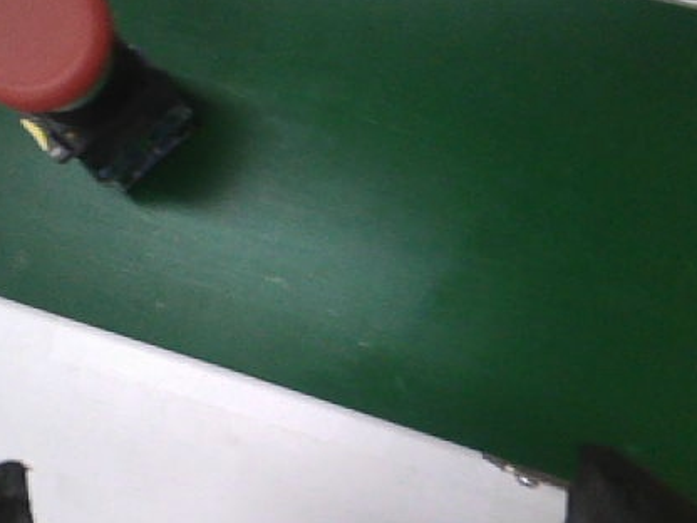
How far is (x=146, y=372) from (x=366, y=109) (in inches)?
5.54

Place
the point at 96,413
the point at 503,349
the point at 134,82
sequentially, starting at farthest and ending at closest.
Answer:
1. the point at 96,413
2. the point at 503,349
3. the point at 134,82

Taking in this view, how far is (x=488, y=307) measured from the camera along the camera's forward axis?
0.255m

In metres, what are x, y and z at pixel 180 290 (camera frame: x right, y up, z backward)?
(-0.054, -0.009, -0.260)

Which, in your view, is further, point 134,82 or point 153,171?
point 153,171

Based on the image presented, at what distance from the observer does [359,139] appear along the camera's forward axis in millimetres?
265

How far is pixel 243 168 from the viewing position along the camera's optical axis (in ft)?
0.871

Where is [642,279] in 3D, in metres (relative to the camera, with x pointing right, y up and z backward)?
(0.087, -0.005, -0.254)

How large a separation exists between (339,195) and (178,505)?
144 mm

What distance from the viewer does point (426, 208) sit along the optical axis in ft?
0.855

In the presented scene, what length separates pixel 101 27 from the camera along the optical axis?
18.7cm

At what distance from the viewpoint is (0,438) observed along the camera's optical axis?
12.79 inches

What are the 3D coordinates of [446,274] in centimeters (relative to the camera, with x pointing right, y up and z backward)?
(3.0, -0.4, -25.7)

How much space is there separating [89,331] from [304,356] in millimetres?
119

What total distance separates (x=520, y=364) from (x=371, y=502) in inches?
3.82

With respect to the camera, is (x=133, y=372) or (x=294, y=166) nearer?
(x=294, y=166)

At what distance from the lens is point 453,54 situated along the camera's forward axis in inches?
10.56

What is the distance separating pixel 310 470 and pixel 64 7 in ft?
0.645

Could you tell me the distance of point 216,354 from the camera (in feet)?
0.840

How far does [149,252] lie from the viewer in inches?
10.32

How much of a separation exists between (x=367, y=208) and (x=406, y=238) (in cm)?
1.5

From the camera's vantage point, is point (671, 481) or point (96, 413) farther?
point (96, 413)

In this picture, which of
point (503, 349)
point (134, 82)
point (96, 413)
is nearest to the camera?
point (134, 82)
